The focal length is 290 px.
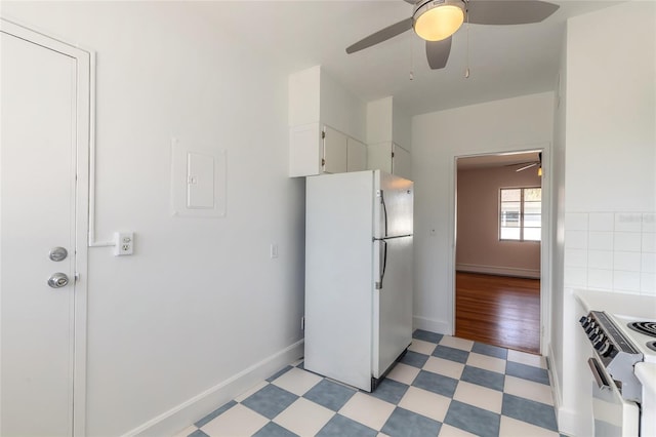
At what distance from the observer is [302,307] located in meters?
2.80

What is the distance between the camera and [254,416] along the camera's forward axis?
6.24 ft

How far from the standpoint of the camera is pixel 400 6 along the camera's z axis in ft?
5.72

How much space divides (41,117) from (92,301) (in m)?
0.88

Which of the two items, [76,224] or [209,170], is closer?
[76,224]

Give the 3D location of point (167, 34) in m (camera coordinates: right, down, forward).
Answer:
(-0.96, -1.10, 1.74)

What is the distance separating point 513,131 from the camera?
3.07 m

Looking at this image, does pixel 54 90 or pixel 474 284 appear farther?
pixel 474 284

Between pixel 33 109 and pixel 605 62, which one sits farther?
pixel 605 62

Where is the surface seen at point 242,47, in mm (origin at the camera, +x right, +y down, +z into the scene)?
(-636, -1268, 2164)

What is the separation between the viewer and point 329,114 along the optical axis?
2625 mm

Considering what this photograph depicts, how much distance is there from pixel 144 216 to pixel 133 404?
103cm

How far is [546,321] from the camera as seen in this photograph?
2.85m

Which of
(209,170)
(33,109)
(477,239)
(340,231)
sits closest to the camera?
(33,109)

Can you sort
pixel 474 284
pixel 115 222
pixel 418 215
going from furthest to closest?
pixel 474 284 → pixel 418 215 → pixel 115 222

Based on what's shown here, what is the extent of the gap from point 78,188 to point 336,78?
215 cm

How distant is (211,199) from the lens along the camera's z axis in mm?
1968

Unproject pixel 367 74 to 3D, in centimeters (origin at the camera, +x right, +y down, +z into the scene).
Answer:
(36, -130, 262)

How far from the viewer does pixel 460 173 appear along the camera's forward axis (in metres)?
7.39

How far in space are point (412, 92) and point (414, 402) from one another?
2.74 m

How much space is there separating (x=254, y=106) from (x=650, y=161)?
2515 mm

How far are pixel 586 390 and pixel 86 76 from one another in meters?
3.05

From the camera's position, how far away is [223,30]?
6.61 ft
